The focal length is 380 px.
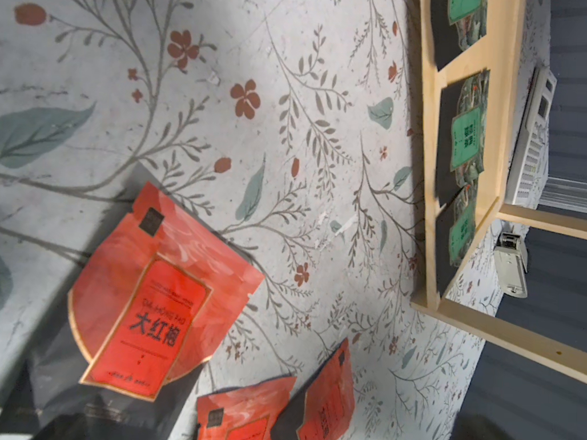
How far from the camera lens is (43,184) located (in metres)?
0.115

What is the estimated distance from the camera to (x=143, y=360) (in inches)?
6.05

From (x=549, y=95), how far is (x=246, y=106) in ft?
1.762

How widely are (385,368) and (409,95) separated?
23.1cm

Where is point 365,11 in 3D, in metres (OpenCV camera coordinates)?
(0.040, -0.111, 0.221)

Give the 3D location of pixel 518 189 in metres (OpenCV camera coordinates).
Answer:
(0.297, -0.039, 0.536)

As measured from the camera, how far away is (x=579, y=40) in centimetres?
55.8

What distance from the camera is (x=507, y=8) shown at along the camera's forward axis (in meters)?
0.330

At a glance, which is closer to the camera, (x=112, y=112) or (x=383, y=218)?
(x=112, y=112)

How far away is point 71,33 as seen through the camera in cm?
11.2

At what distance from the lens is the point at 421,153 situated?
321 millimetres

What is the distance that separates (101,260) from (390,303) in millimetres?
265

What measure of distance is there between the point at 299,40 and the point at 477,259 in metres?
0.425

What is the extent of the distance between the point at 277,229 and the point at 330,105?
0.072 m

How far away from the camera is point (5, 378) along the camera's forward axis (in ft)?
0.391

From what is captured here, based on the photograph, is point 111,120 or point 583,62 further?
point 583,62

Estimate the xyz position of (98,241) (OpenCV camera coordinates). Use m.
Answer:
(-0.070, 0.007, 0.133)

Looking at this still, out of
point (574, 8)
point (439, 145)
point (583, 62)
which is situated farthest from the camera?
point (583, 62)

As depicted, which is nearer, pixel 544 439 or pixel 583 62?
pixel 583 62

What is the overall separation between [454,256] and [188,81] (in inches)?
11.16

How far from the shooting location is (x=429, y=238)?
0.319 metres

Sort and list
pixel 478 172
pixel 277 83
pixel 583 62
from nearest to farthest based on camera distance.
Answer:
1. pixel 277 83
2. pixel 478 172
3. pixel 583 62

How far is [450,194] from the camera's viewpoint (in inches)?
12.01
